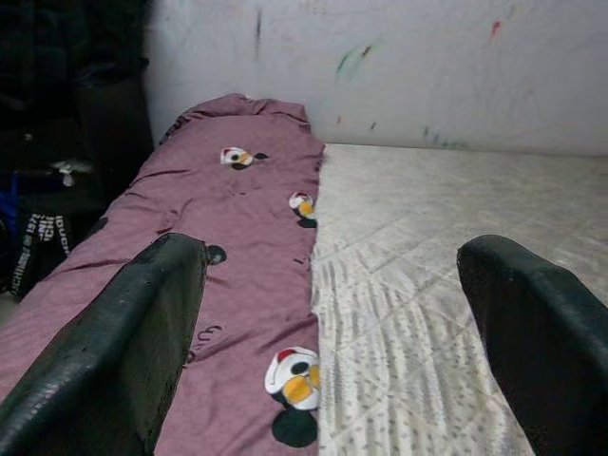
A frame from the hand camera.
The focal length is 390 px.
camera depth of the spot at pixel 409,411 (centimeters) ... 50.0
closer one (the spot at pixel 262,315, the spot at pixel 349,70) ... spot at pixel 262,315
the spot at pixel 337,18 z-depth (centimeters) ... 117.6
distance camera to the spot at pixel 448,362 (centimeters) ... 57.0
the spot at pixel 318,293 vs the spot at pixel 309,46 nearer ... spot at pixel 318,293
